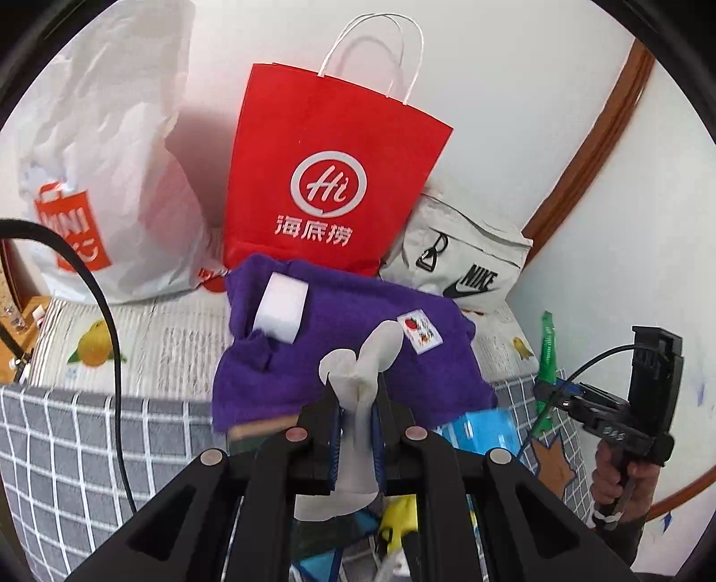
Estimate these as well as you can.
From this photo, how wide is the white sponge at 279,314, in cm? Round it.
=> The white sponge at 279,314: about 5 cm.
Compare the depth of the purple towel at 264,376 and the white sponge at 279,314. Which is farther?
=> The white sponge is further away.
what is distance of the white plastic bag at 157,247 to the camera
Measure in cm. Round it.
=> 22 cm, roughly.
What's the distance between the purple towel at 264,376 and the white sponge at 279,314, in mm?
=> The distance is about 77 mm.
